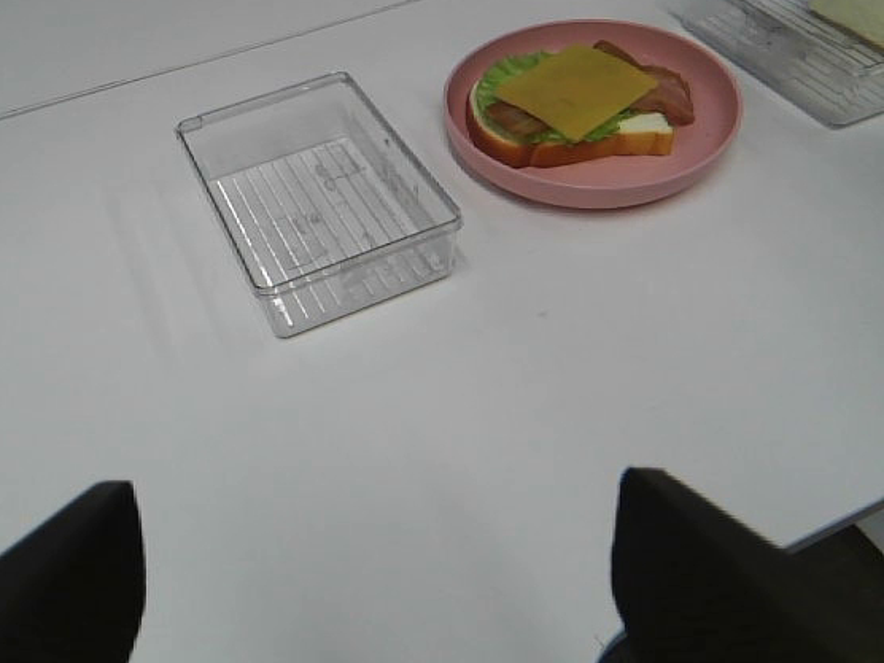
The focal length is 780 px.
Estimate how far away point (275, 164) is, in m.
0.593
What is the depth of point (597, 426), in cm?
42.0
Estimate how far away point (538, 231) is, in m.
0.524
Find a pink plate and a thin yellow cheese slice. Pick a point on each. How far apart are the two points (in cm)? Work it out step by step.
Pink plate: pixel (617, 182), depth ≈ 54.1 cm
Thin yellow cheese slice: pixel (582, 86), depth ≈ 57.0 cm
Difference in the image plane ≈ 7.6 cm
Depth difference = 57.0 - 54.1 = 2.9 cm
Straight-line distance = √(difference in the image plane² + depth difference²) = √(7.6² + 2.9²) = 8.1 cm
